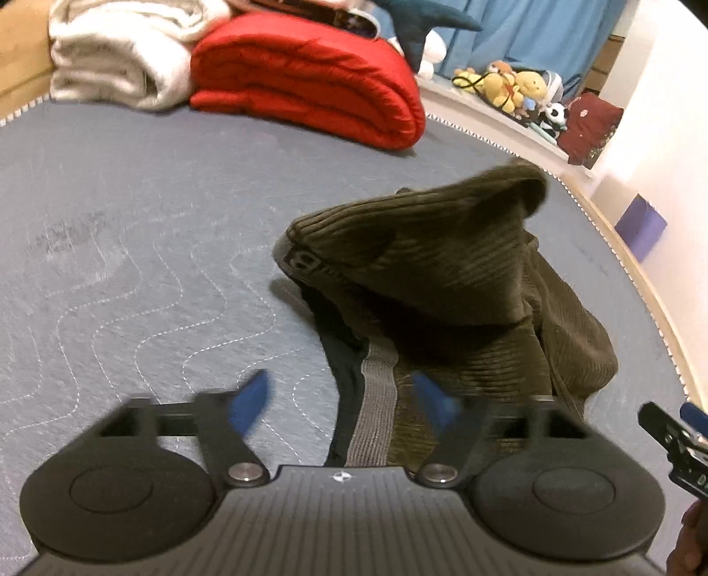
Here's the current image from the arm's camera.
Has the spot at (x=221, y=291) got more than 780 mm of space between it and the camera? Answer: no
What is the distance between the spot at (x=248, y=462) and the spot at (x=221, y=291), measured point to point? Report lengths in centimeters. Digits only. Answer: 34.4
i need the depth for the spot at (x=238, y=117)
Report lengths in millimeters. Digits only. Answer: 736
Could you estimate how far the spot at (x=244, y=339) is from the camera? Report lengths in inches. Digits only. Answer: 13.7
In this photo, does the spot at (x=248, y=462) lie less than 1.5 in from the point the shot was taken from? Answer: no
